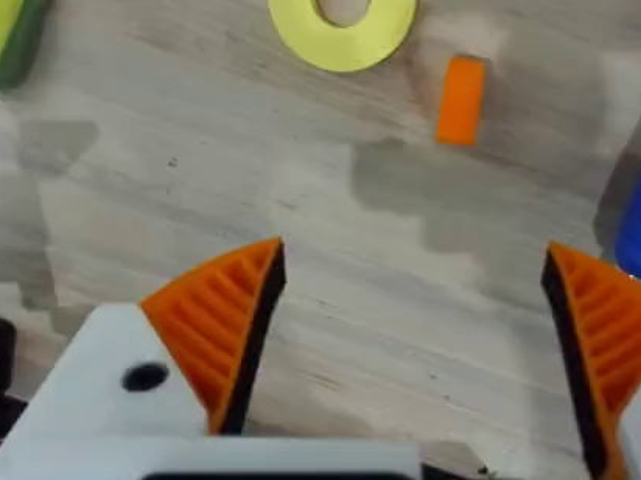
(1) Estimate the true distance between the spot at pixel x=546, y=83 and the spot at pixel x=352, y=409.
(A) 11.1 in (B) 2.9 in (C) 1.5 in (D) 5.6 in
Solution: (A) 11.1 in
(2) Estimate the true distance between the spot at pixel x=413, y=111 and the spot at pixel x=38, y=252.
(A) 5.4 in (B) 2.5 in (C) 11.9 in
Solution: (C) 11.9 in
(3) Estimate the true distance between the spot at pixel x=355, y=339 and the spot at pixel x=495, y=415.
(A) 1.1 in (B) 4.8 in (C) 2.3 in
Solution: (B) 4.8 in
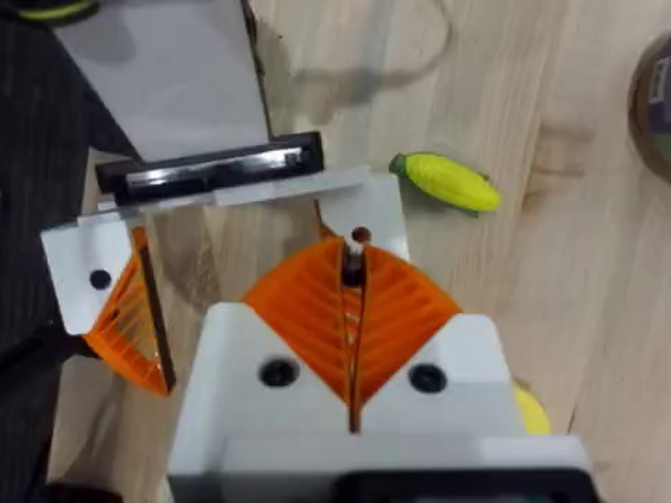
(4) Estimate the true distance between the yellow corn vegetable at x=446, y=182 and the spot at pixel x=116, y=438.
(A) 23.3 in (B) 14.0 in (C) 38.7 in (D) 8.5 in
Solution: (B) 14.0 in
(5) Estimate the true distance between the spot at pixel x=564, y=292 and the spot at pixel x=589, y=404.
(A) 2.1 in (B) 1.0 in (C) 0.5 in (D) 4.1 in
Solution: (D) 4.1 in
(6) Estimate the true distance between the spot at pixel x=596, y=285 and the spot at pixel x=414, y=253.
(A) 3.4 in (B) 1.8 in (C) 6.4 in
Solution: (C) 6.4 in
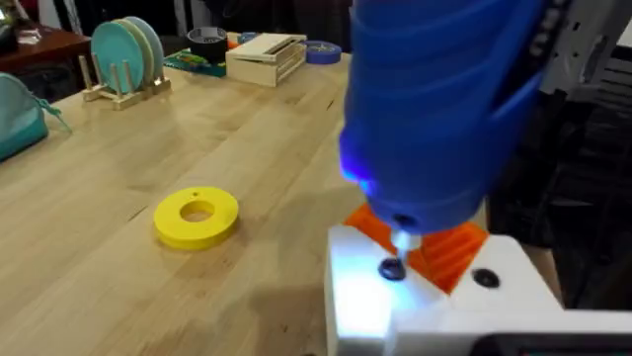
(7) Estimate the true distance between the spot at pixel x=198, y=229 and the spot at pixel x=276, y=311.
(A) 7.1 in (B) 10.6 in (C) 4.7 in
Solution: (C) 4.7 in
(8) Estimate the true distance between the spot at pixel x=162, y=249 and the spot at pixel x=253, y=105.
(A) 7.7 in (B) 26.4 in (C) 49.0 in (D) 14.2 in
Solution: (D) 14.2 in
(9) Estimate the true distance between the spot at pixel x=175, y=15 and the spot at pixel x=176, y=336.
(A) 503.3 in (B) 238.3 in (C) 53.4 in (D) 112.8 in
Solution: (D) 112.8 in
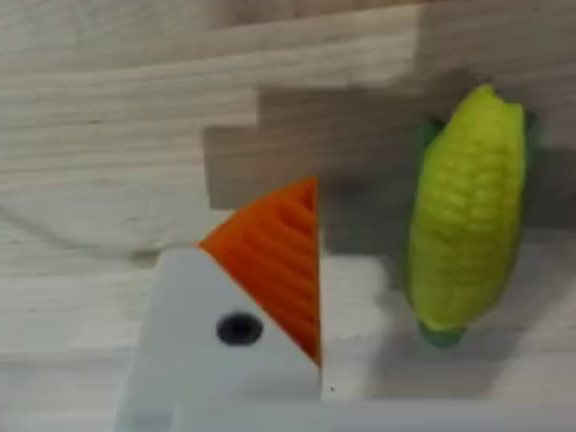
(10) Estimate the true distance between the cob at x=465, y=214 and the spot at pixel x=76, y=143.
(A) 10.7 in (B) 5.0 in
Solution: (B) 5.0 in
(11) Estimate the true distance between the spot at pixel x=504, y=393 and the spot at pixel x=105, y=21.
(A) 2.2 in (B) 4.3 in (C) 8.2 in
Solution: (C) 8.2 in
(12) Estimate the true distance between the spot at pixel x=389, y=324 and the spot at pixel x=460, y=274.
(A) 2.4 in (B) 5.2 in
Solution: (A) 2.4 in
